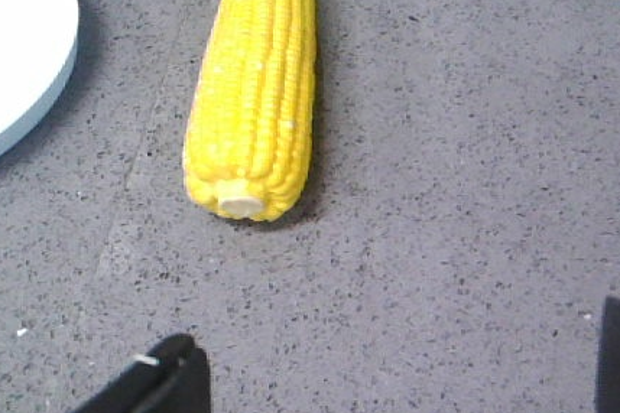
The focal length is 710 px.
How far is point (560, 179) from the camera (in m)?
0.320
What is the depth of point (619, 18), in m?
0.381
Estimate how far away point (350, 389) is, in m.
0.264
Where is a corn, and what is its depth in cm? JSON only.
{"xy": [249, 126], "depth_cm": 28.3}
